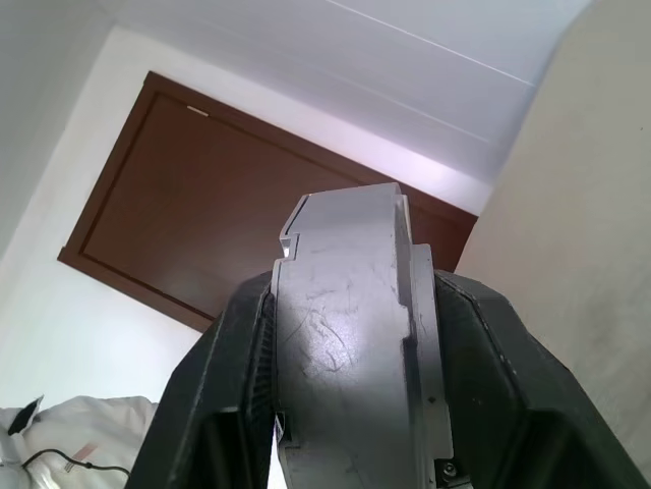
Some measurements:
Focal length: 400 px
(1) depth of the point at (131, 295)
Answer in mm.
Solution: The depth is 1141 millimetres.
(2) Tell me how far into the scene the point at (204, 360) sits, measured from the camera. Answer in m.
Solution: The camera is 0.066 metres from the point at (204, 360).
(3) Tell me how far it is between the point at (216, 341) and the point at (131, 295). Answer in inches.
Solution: roughly 47.2 inches
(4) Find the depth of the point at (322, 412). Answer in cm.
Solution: Depth: 7.6 centimetres.
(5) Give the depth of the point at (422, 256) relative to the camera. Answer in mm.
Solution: It's about 94 millimetres away.
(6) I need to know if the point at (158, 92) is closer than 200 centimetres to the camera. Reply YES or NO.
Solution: YES.
